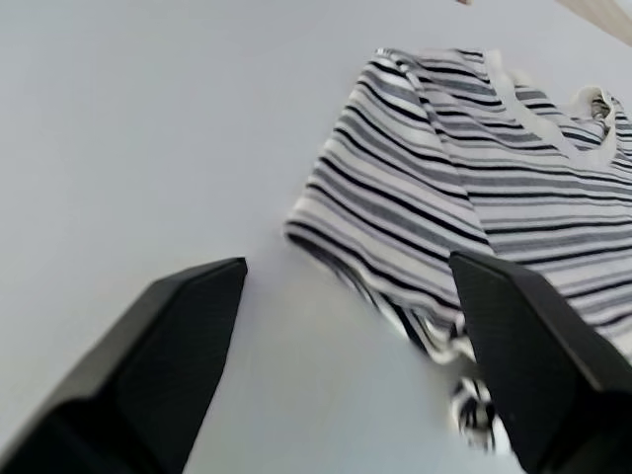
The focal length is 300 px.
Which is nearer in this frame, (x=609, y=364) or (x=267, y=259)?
(x=609, y=364)

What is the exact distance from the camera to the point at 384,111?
158 millimetres

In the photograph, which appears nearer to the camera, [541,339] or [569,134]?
[541,339]

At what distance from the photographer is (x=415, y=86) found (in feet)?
0.555

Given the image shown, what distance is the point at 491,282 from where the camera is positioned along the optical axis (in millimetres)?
74

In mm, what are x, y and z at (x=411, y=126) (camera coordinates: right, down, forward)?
(45, -67, 158)

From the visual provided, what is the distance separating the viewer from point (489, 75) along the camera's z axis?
0.641ft

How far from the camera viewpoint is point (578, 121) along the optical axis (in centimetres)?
22.5

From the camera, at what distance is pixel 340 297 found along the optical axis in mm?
115

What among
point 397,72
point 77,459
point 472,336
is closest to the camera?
point 77,459

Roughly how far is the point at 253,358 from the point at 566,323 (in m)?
0.082

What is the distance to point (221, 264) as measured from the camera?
0.086m

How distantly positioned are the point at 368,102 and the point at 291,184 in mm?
68

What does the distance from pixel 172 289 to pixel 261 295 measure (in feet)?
0.133

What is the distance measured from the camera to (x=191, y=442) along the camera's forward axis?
6.9cm

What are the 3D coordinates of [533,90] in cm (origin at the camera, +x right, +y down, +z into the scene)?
(14.8, -11.6, 21.3)

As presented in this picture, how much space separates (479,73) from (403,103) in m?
0.073

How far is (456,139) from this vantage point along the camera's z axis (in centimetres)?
17.3

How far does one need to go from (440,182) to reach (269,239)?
0.094 m

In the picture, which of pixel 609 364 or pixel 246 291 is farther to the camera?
pixel 246 291

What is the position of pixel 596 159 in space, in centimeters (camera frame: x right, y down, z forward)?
(19.6, -6.8, 21.5)

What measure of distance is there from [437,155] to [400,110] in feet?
0.107

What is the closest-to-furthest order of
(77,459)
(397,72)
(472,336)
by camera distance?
(77,459)
(472,336)
(397,72)
